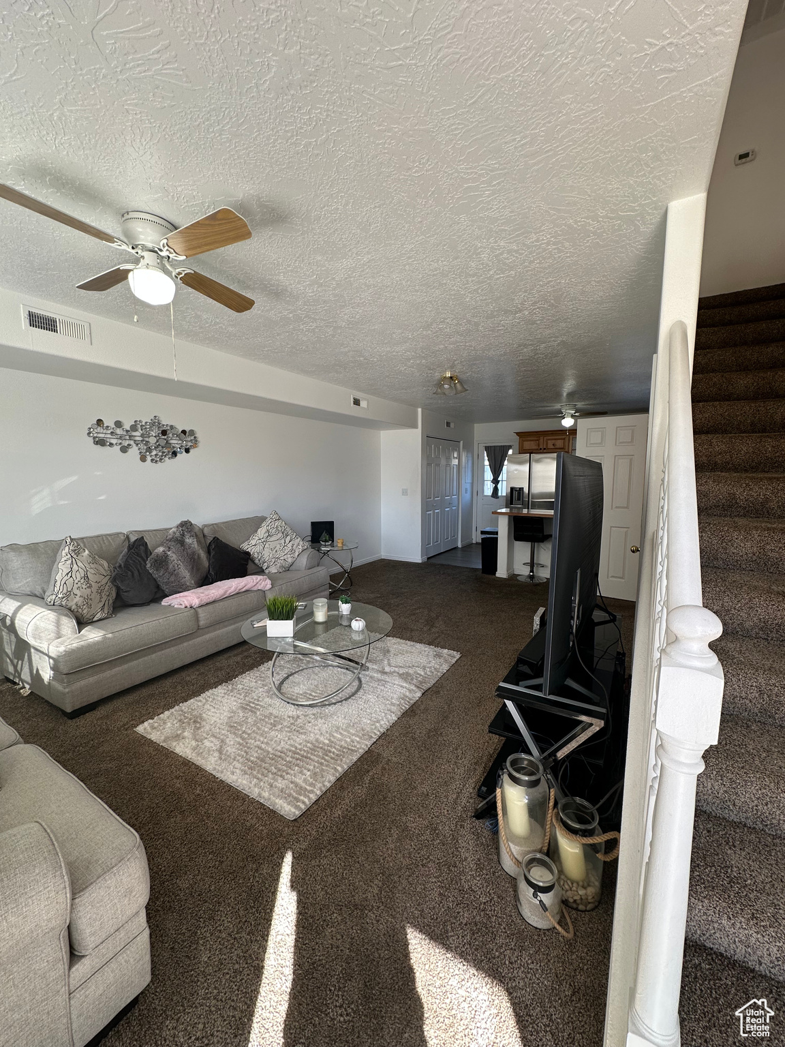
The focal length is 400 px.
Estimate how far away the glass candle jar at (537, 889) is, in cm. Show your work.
Edge pixels: (537, 852), (540, 928)
Physical size ≈ 24.4 cm
Size in the image = √((540 − 537)² + (928 − 852)²) = 76 px
Depth = focal length × physical size ÷ size in the image = 400 × 24.4 ÷ 76 = 128.4 cm
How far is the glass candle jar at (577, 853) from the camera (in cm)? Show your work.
Edge pixels: (579, 798), (574, 909)
Physical size ≈ 37.0 cm
Size in the image = √((579 − 574)² + (909 − 798)²) = 111 px
Depth = focal length × physical size ÷ size in the image = 400 × 37.0 ÷ 111 = 133.3 cm
